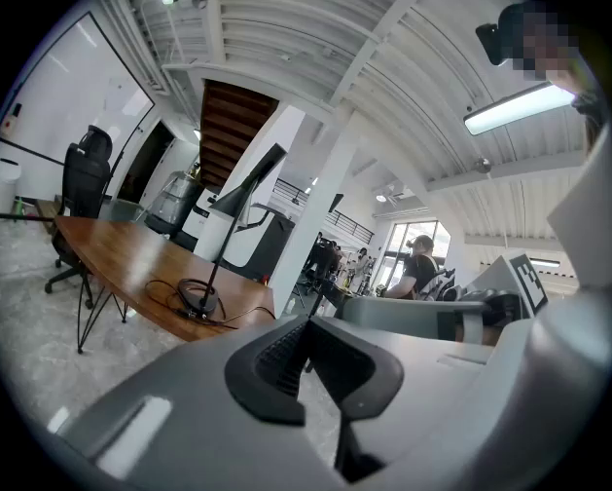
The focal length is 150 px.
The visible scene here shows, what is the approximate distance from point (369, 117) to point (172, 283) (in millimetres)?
2411

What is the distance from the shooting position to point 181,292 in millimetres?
369

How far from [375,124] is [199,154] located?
3134mm

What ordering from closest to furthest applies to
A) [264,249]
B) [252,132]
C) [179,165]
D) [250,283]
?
[250,283] → [264,249] → [252,132] → [179,165]

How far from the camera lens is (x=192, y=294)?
0.387 metres

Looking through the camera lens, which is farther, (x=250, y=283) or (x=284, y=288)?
(x=284, y=288)

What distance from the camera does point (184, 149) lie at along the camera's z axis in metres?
2.590

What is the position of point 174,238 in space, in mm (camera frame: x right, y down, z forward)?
(-2050, -116, 1848)

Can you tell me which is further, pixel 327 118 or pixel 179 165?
pixel 179 165

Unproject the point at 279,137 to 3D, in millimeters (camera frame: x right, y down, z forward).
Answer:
(-420, -1713, 2015)

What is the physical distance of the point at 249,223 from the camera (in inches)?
66.55

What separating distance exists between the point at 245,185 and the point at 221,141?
291.1 centimetres

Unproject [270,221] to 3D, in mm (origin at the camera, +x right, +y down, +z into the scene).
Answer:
(-420, -287, 1722)

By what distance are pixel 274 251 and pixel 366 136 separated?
187.1cm

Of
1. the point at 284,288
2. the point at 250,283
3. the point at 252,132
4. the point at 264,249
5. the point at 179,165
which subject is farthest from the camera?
the point at 179,165

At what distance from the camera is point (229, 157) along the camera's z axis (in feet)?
7.959

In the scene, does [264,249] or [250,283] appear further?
[264,249]

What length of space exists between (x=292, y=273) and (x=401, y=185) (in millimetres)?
6630

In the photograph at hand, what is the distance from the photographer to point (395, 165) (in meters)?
1.752

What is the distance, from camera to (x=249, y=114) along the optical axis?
176.2 centimetres

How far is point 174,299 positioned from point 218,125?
300.2cm

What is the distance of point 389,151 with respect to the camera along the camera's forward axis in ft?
5.503

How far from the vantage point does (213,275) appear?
36.6cm
